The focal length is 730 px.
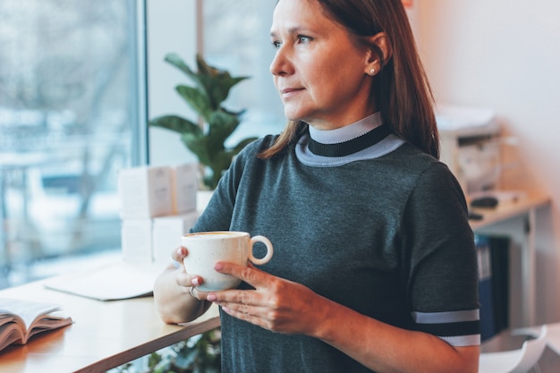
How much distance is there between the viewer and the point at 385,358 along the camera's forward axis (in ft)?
3.73

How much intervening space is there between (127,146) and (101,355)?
150 centimetres

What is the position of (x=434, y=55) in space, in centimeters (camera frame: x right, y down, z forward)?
(84, -71, 397)

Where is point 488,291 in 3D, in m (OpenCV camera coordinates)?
(0.99, 0.50, 3.44)

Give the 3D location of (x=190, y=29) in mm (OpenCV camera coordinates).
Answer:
(-332, -581, 2682)

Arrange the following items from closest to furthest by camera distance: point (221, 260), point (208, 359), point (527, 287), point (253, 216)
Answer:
point (221, 260), point (253, 216), point (208, 359), point (527, 287)

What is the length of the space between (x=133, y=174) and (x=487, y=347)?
221 cm

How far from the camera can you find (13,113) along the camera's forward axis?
87.3 inches

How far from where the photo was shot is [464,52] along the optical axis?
382 centimetres

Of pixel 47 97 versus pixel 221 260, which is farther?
pixel 47 97

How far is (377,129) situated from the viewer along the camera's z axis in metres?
1.30

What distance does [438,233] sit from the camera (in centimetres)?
114

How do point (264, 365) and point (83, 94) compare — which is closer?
point (264, 365)

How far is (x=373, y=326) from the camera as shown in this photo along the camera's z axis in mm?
1142

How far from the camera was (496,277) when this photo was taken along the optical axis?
3.51m

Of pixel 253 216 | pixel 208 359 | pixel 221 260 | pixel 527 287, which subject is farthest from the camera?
pixel 527 287

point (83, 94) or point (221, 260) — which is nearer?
point (221, 260)

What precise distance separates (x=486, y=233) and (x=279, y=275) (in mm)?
2553

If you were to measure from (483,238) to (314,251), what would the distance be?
2435 millimetres

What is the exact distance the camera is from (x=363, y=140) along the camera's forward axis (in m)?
1.29

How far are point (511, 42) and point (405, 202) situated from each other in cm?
275

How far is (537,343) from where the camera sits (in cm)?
210

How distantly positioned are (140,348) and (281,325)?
1.23 ft
